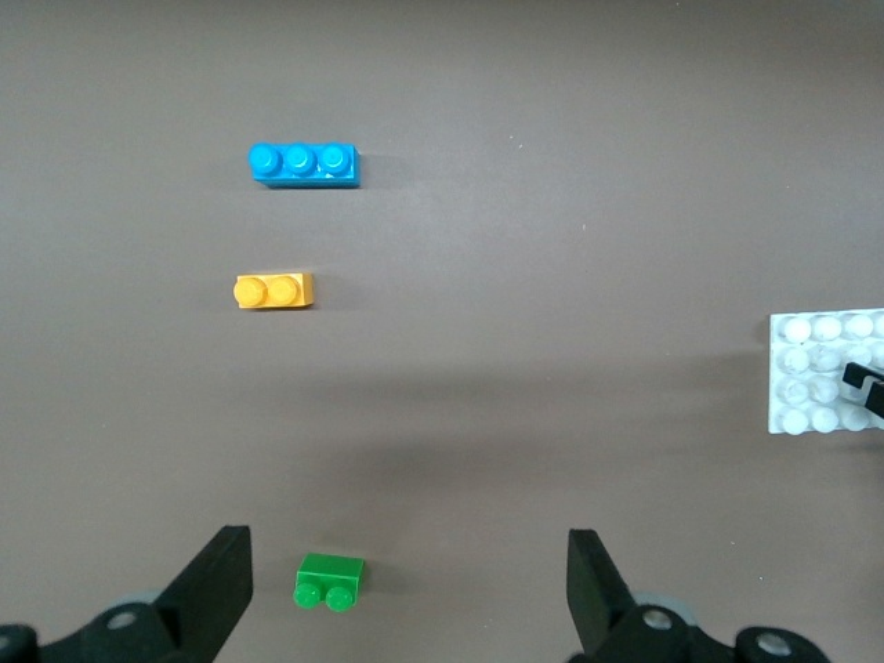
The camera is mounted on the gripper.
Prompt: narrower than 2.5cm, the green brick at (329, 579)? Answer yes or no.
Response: no

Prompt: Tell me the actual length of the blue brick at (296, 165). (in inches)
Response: about 3.8in

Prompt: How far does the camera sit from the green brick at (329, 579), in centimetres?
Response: about 53.5cm

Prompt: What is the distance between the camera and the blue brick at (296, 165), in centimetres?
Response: about 48.0cm

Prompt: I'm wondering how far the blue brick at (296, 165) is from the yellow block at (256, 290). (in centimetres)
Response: about 11.9cm

